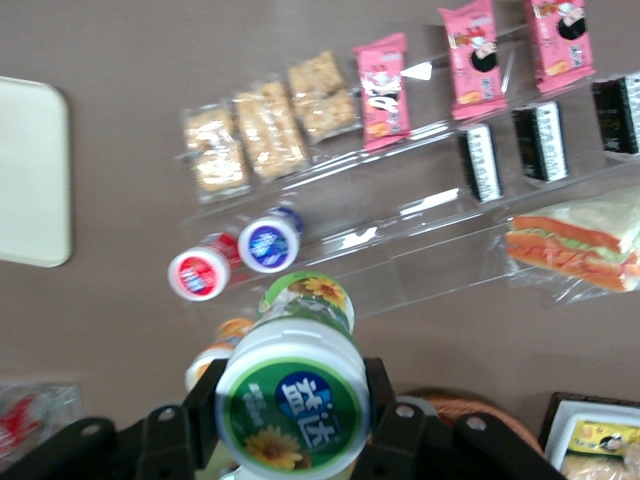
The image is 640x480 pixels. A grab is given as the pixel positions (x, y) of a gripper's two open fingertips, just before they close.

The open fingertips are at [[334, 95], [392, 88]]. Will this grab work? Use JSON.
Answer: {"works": false, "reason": "finger_hits_object"}

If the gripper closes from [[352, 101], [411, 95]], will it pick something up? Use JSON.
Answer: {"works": true}

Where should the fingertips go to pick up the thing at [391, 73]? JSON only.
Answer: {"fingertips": [[353, 102], [409, 93]]}

